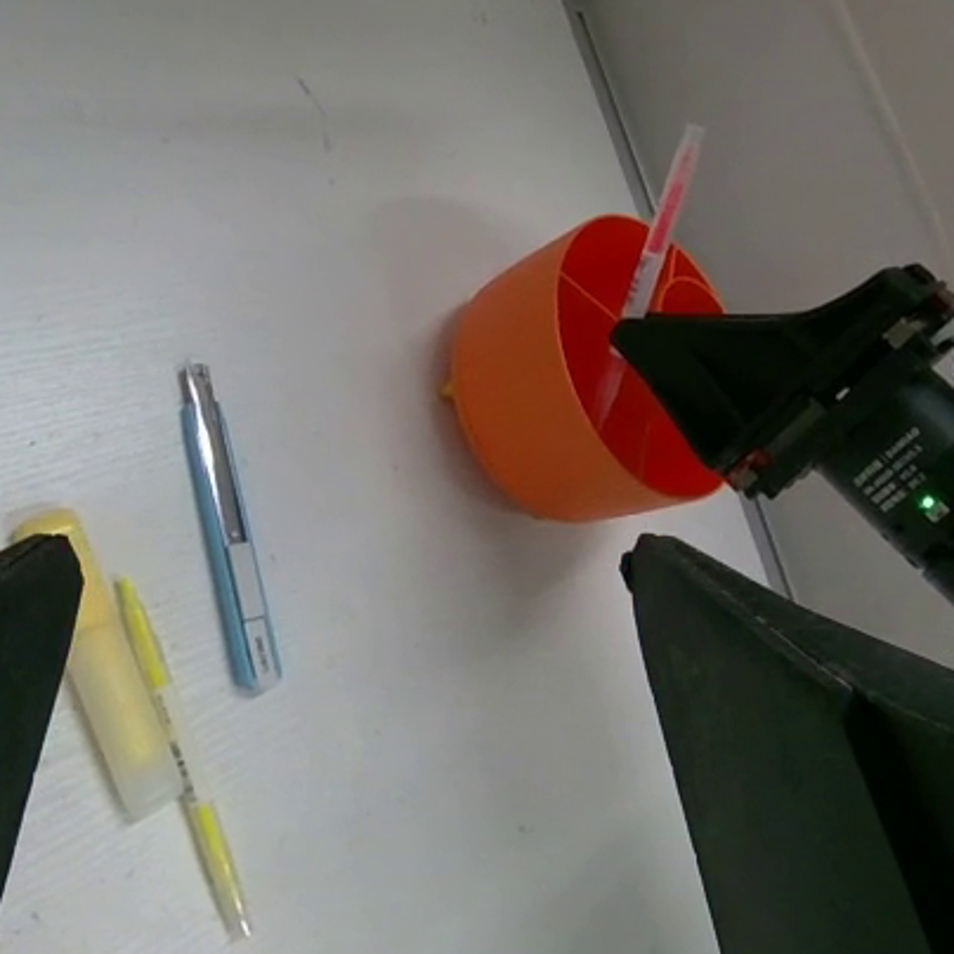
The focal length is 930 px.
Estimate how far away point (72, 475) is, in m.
0.363
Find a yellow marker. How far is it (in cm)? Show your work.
Pixel: (201, 815)
Opposite edges: (123, 579), (242, 936)
Size in pixels = √((242 − 123)² + (936 − 579)²) = 376 px
True size ≈ 14.7 cm
Distance from the camera = focal length × true size ÷ size in pixels = 930 × 14.7 ÷ 376 = 36.4 cm
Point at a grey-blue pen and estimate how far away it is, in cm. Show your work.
Pixel: (211, 464)
Opposite edges: (193, 364), (261, 690)
Size in pixels = √((261 − 193)² + (690 − 364)²) = 333 px
True size ≈ 14.2 cm
Distance from the camera = focal length × true size ÷ size in pixels = 930 × 14.2 ÷ 333 = 39.7 cm
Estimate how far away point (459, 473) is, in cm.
48.7
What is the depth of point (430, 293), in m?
0.508
